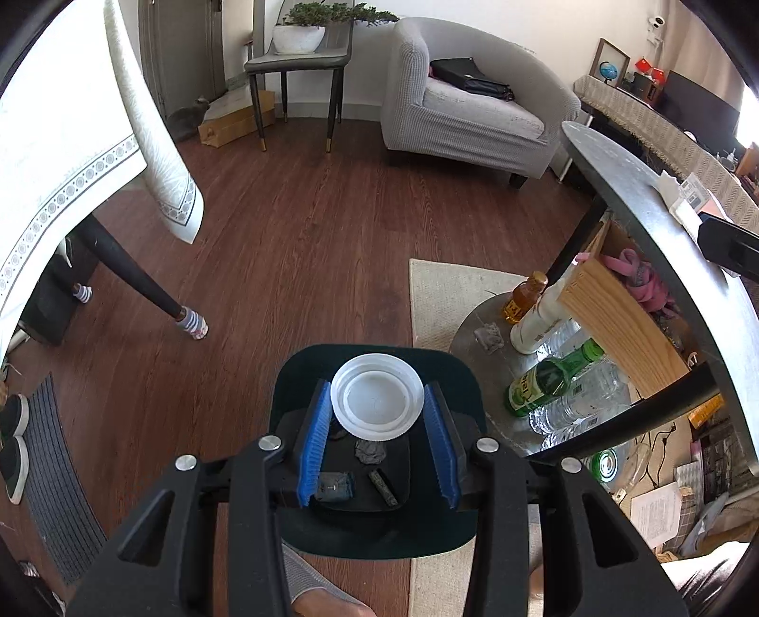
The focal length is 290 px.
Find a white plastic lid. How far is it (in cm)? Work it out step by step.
Pixel: (376, 403)
Edge pixels: (377, 353), (377, 441)
Size in pixels = 441 - 353 = 88 px
True size ≈ 3.8 cm
Depth = focal length × true size / size in pixels = 290 × 3.8 / 88 = 12.5 cm
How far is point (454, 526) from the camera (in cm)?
23.6
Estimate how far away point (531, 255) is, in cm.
87.2
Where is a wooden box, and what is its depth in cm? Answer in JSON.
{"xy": [616, 323], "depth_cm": 23.9}
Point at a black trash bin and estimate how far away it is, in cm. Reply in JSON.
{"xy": [455, 374], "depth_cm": 32.9}
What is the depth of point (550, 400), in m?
0.361
